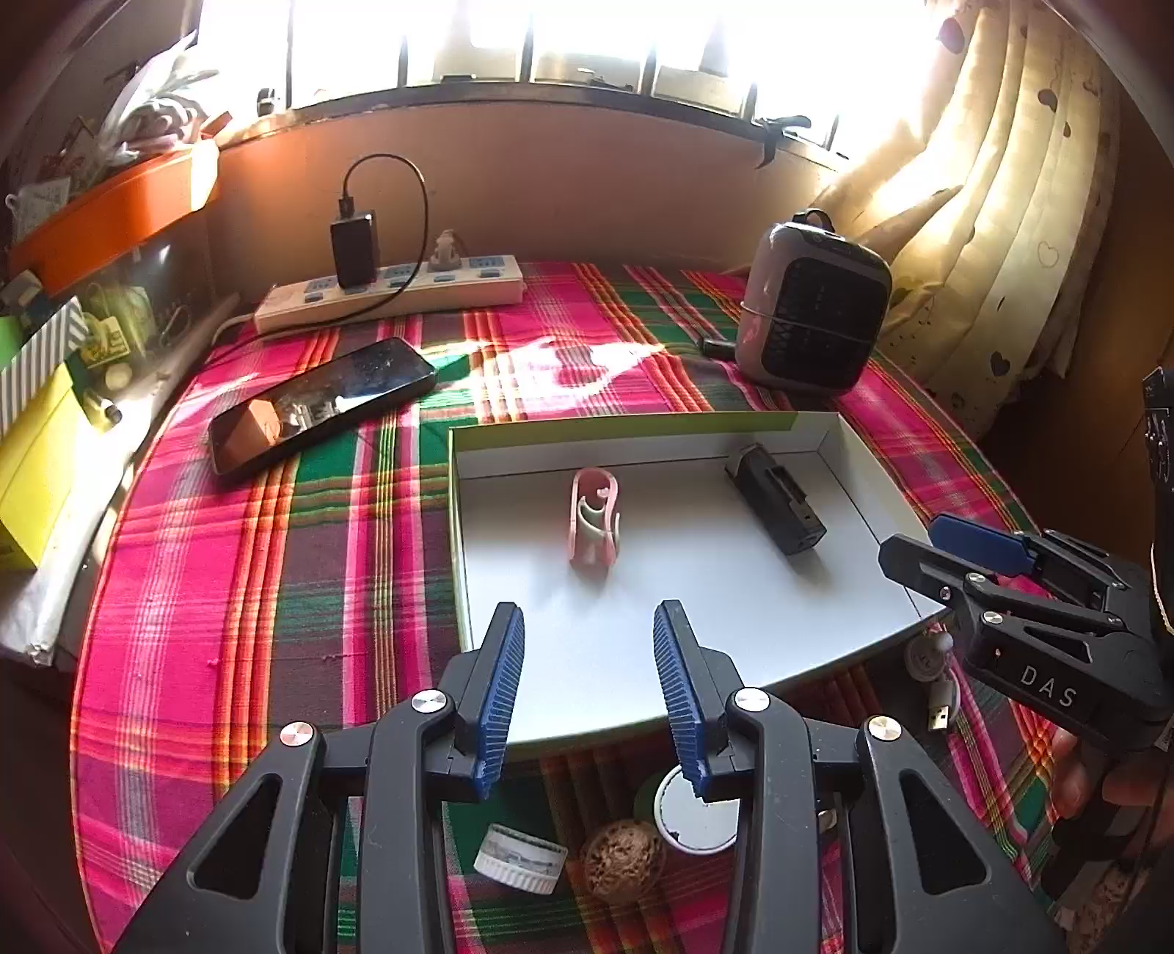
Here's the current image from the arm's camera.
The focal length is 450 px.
The longest visible dimension of the pink clip is 0.05 m.
Seen from the camera, the pink clip lies at a depth of 0.21 m.
Along the camera's viewing axis, the plaid cloth is 0.17 m out.
Side to side, the width of the pink clip is about 0.02 m.
Between the pink clip at pixel (593,541) and the plaid cloth at pixel (263,604), the distance is 0.16 m.
